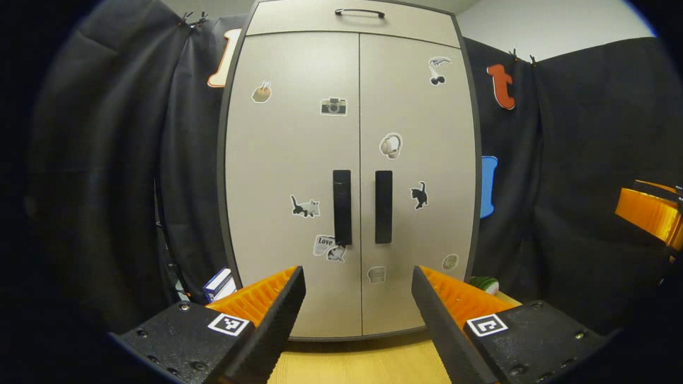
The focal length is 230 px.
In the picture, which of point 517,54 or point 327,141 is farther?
point 517,54

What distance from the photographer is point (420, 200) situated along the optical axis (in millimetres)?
405

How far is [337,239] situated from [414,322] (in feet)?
1.094

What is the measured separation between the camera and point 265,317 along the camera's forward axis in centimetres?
8.9

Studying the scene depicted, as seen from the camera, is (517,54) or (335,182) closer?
(335,182)

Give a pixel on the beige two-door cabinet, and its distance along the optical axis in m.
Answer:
(347, 146), 0.385 m

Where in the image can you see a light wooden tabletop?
(347, 373)

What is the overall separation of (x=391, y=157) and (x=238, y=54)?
15.51 inches

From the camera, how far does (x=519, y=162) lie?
2.680 ft

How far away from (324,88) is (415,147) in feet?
0.686

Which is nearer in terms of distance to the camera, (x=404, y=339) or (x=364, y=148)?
(x=364, y=148)

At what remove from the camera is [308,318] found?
16.83 inches

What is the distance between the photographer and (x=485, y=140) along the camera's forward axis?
2.642 ft

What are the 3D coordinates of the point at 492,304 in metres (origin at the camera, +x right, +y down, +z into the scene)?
(0.075, 0.070, 0.085)

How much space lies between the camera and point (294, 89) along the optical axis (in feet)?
1.198

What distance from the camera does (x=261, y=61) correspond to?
353mm

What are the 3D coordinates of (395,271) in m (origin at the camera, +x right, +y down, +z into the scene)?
(0.105, 0.185, 0.421)

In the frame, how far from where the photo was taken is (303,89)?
14.43 inches

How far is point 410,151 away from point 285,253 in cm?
31.6
